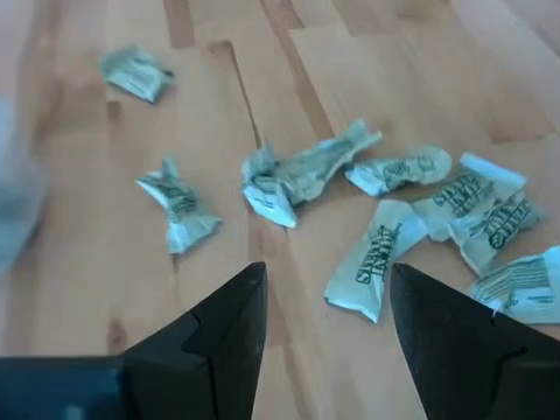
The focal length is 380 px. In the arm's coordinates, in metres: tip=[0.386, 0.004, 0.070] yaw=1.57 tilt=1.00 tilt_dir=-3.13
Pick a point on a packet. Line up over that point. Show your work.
Packet: at (398, 229)
Going straight down, the gripper lands at: (325, 347)
Error right in the picture ≈ 0.037 m
Error up in the picture ≈ 0.051 m
Picture right, in the arm's axes = (cos(yaw), sin(yaw)) = (cos(1.57), sin(1.57)) = (0.001, 1.000)
Picture up, in the arm's axes = (-sin(yaw), cos(yaw)) = (-1.000, 0.001)
Move = error right × picture right + error up × picture up = 0.037 × (0.001, 1.000) + 0.051 × (-1.000, 0.001) = (-0.051, 0.037) m
Goal = tip + move = (0.386, 0.004) + (-0.051, 0.037) = (0.335, 0.041) m
Length of the move = √((-0.051)² + 0.037²) = 0.063 m
Already lined up (within 0.02 m)? 0.063 ≥ 0.02, so no
